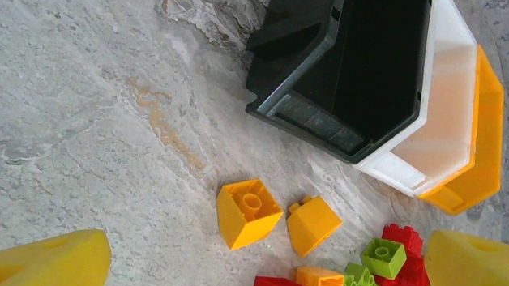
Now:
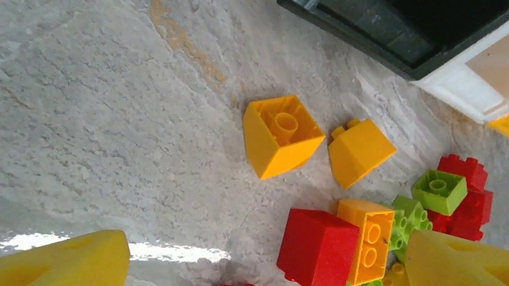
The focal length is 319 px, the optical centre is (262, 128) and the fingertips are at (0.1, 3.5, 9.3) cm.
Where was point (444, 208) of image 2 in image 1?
[388, 273]
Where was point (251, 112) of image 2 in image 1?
[224, 193]
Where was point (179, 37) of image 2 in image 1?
[170, 136]
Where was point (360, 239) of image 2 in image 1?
out of view
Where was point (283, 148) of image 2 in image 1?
[249, 223]
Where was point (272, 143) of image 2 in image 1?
[241, 219]
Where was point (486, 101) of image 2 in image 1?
[412, 179]
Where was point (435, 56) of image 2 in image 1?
[365, 146]
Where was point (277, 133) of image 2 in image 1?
[245, 210]
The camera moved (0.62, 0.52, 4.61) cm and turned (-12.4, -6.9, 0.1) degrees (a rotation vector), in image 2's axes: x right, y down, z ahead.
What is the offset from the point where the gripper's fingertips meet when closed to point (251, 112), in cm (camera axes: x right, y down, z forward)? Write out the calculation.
Match in image 1: (224, 193)
Lens distortion: small
With the camera's turn undone = (224, 193) rotated by (12.4, 6.9, -0.1) degrees = (263, 123)
Shift in x = 263 − 251 = 12 px
Pixels from centre = 263 − 262 = 1 px
Depth = (focal length × move right − pixels from centre × move ahead) ÷ shift = (319 × 0.62 − 1 × 4.61) ÷ 12 = (197.78 − 4.61) ÷ 12 = 193.17 ÷ 12 = 16.1 cm
Right of the camera = (x − centre x) × depth ÷ focal length = (251 − 262) × 16.1 ÷ 319 = -0.6 cm
Down from the camera = (y − centre y) × depth ÷ focal length = (112 − 128) × 16.1 ÷ 319 = -0.8 cm
From the fingertips = (right, down, depth) − fingertips = (-0.6, -0.8, 16.1) − (0.1, 3.5, 9.3) = (-0.7, -4.3, 6.8) cm
Between the fingers? no
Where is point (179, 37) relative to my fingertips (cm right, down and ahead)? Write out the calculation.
Match in image 1: (170, 136)
Lens distortion: small
With the camera's turn undone = (170, 136) rotated by (12.4, 6.9, -0.1) degrees = (209, 67)
Shift in x = 209 − 179 = 30 px
Pixels from centre = 209 − 262 = -53 px
Depth = (focal length × move right − pixels from centre × move ahead) ÷ shift = (319 × 0.62 − (-53) × 4.61) ÷ 30 = (197.78 − (-244.33)) ÷ 30 = 442.11 ÷ 30 = 14.7 cm
Right of the camera = (x − centre x) × depth ÷ focal length = (179 − 262) × 14.7 ÷ 319 = -3.8 cm
Down from the camera = (y − centre y) × depth ÷ focal length = (37 − 128) × 14.7 ÷ 319 = -4.2 cm
From the fingertips = (right, down, depth) − fingertips = (-3.8, -4.2, 14.7) − (0.1, 3.5, 9.3) = (-3.9, -7.7, 5.4) cm
Between the fingers? no
